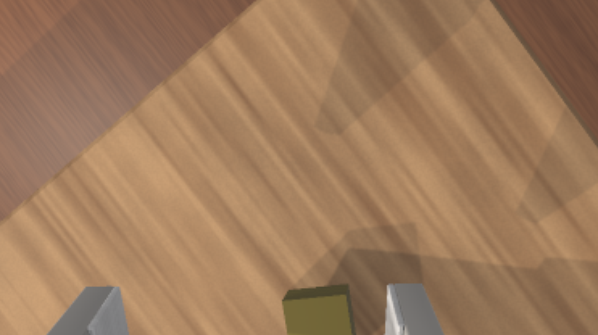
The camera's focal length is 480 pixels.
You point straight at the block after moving two centimetres to the right and one centimetre down.
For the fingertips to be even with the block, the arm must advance one centimetre.
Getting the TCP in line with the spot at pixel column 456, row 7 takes six centimetres to the right and eight centimetres up.
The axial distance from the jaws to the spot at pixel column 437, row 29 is four centimetres.
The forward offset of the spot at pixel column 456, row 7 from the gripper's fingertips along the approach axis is four centimetres.
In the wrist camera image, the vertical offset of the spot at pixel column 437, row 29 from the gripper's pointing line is seven centimetres up.
